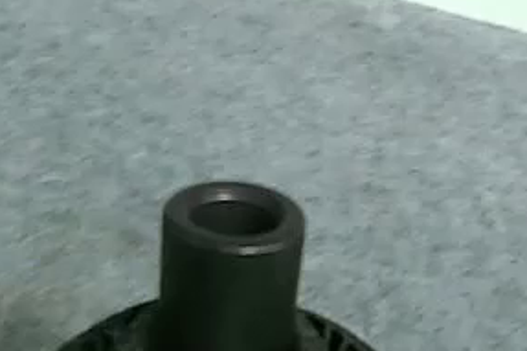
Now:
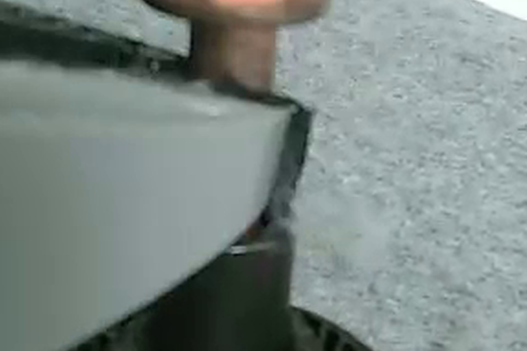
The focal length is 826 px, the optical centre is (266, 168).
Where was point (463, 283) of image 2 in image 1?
hidden
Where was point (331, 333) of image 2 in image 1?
on the gripper
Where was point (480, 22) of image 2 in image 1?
out of view
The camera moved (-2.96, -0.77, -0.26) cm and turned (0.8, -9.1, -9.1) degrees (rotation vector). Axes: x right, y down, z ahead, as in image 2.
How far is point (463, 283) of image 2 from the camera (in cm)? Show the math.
Same point in image 1: hidden, so can't triangulate
Depth by eye ≈ 28.0 cm
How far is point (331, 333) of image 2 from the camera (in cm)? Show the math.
Same point in image 1: it moves with the camera, so can't triangulate
Depth by eye ≈ 11.6 cm
